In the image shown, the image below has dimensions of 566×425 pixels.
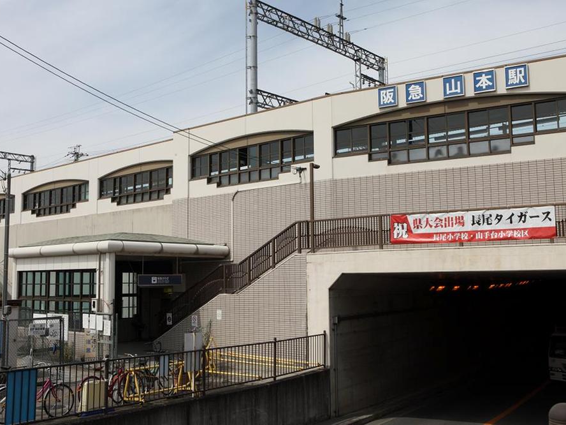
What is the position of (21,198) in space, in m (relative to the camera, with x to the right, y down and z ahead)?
(-18.38, -1.01, 39.61)

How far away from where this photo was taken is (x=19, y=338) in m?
18.7

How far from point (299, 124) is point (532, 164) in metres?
9.63

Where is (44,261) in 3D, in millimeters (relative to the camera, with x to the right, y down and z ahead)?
(-10135, 2103, 24015)

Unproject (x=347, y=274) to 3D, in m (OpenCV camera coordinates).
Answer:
(2.03, 1.93, 17.81)

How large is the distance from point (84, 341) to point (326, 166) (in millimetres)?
11659

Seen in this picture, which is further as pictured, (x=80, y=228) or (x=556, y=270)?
(x=80, y=228)

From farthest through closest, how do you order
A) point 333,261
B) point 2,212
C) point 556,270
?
point 2,212
point 333,261
point 556,270

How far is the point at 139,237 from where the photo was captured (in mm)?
24000

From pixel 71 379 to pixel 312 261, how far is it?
27.4 feet

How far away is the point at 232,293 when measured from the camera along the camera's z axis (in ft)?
69.8

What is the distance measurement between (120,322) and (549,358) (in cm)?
1902

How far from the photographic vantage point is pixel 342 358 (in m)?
18.1

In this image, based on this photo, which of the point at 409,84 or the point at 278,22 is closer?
the point at 409,84

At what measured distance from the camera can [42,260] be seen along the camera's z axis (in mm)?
24201

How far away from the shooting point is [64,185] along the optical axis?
119 ft

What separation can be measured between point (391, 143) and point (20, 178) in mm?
28506

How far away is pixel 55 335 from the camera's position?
18863 mm

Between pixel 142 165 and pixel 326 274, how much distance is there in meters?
16.6

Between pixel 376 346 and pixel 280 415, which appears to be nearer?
pixel 280 415

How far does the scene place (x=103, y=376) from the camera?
14784mm

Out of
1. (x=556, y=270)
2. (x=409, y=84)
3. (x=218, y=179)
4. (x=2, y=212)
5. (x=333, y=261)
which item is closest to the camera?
(x=556, y=270)

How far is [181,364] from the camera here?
546 inches
